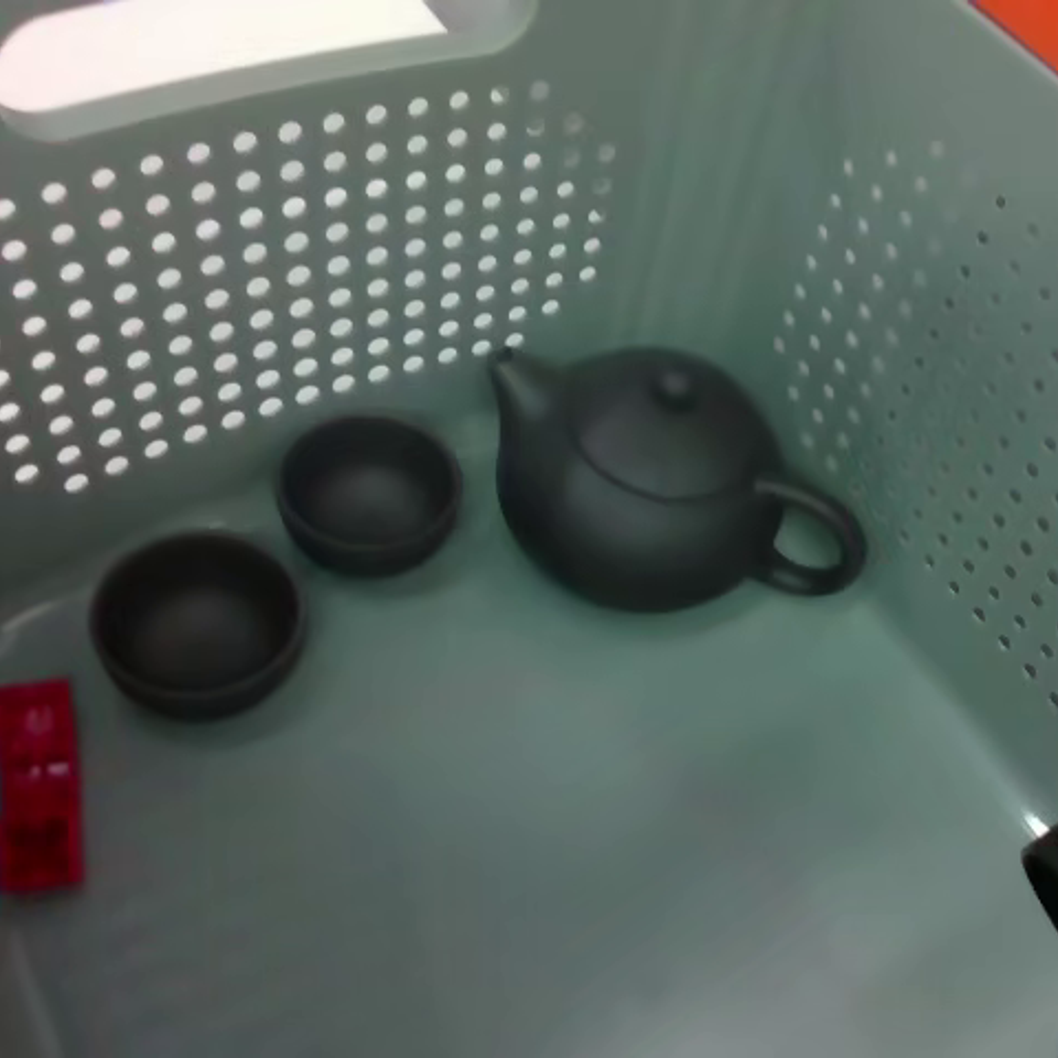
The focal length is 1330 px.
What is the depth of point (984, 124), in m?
0.302
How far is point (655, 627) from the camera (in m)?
0.377
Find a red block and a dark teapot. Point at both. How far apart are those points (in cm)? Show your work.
Red block: at (36, 781), depth ≈ 30.7 cm
Dark teapot: at (640, 488), depth ≈ 35.0 cm
Gap in the image plane ≈ 15.1 cm
Depth gap = 35.0 - 30.7 = 4.3 cm
Straight-line distance = √(gap in the image plane² + depth gap²) = √(15.1² + 4.3²) = 15.7 cm
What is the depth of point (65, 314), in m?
0.285
